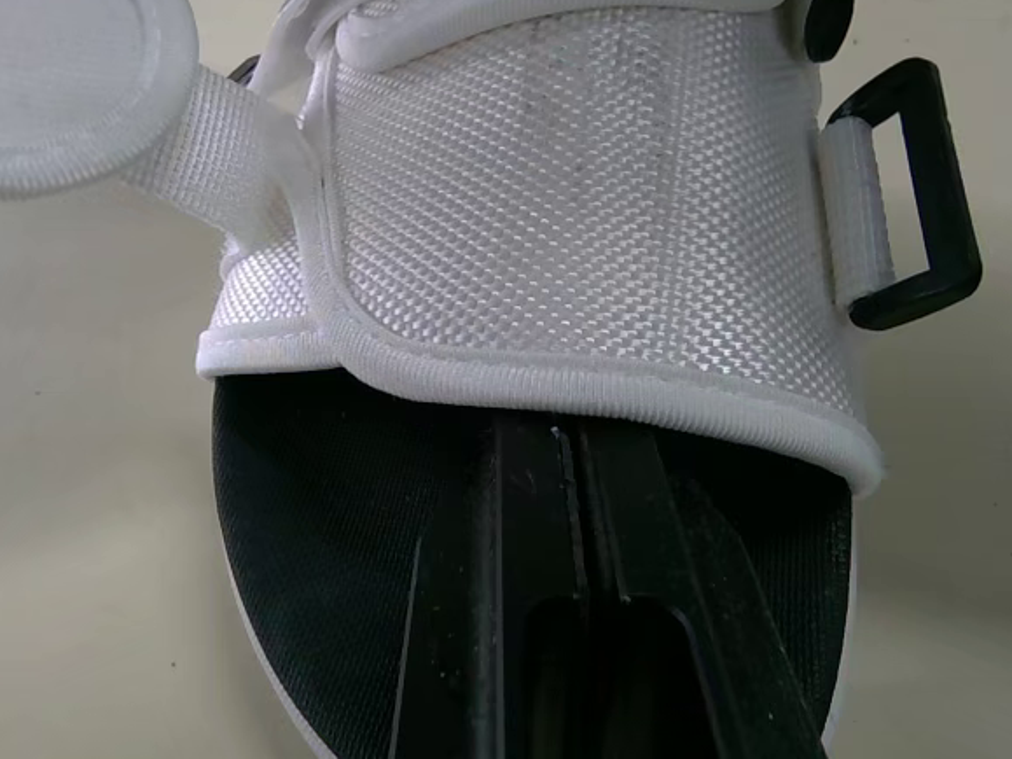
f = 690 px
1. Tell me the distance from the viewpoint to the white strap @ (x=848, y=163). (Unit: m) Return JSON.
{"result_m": 0.097}
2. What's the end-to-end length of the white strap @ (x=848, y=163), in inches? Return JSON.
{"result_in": 1.0}
